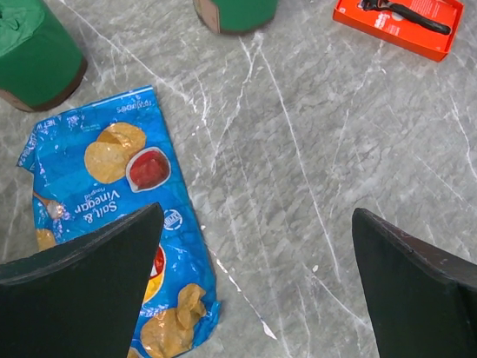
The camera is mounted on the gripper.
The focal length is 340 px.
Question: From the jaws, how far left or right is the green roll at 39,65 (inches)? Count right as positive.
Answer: -10

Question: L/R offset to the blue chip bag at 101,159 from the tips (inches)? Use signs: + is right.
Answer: -8

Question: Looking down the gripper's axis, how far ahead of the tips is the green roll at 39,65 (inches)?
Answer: 10

